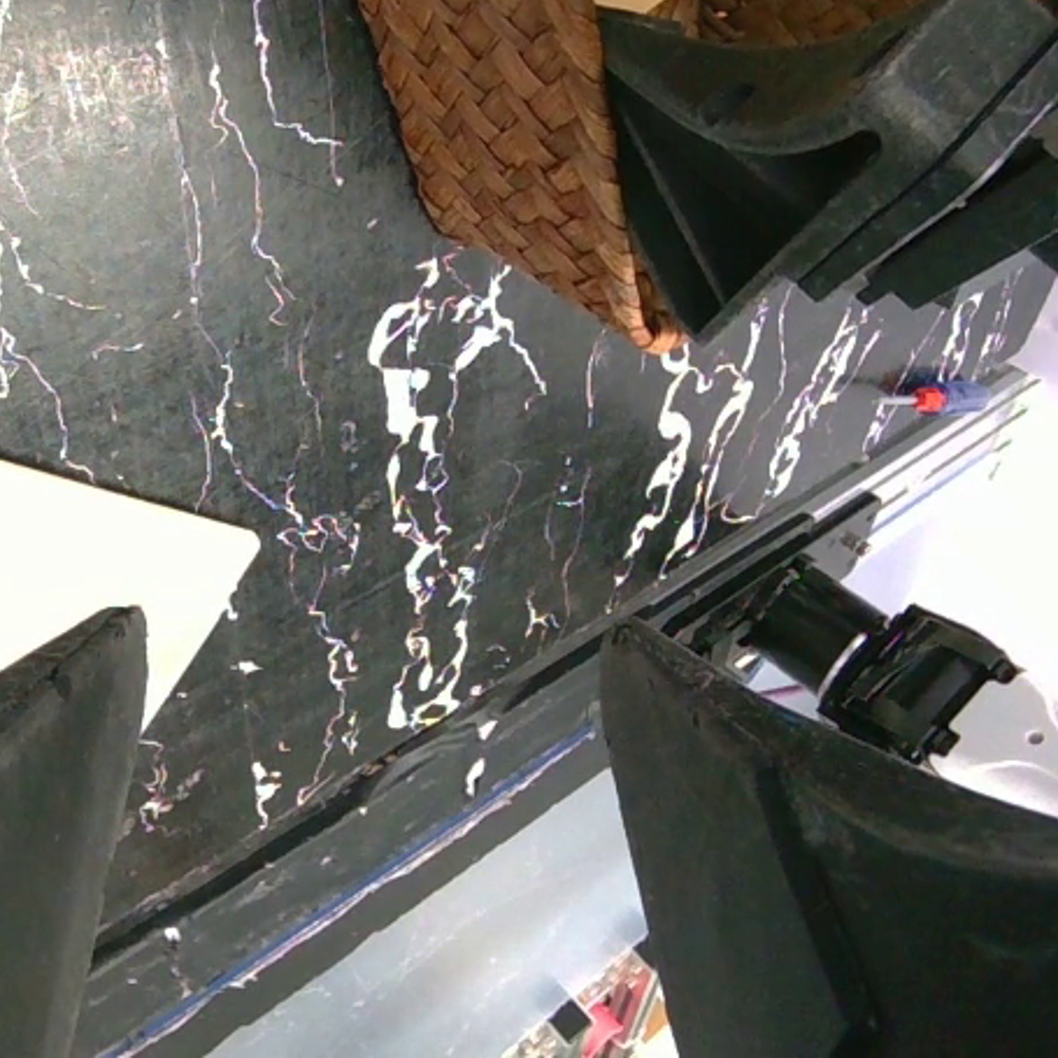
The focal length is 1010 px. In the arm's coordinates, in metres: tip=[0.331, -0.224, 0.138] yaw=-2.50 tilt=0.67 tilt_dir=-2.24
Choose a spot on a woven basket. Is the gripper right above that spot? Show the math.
Woven basket: pixel (473, 5)
Going straight down, the gripper lands at: (37, 303)
Error right in the picture ≈ 0.082 m
Error up in the picture ≈ 0.058 m
Picture right, in the arm's axes = (cos(yaw), sin(yaw)) = (cos(-2.50), sin(-2.50)) = (-0.801, -0.598)
Picture up, in the arm's axes = (-sin(yaw), cos(yaw)) = (0.598, -0.801)
Move = error right × picture right + error up × picture up = 0.082 × (-0.801, -0.598) + 0.058 × (0.598, -0.801) = (-0.031, -0.095) m
Target = tip + move = (0.331, -0.224) + (-0.031, -0.095) = (0.300, -0.319) m
Length of the move = √((-0.031)² + (-0.095)²) = 0.100 m
Lined up (within 0.02 m)? 0.100 ≥ 0.02, so no
